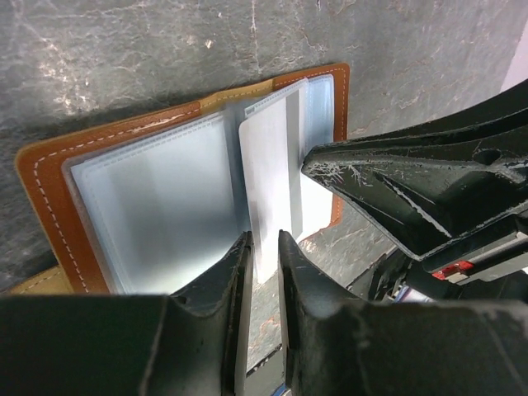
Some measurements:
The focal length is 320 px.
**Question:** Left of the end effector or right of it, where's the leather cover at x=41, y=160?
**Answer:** left

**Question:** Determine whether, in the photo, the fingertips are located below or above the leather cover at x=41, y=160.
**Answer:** below

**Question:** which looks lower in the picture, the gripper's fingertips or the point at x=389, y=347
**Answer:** the point at x=389, y=347

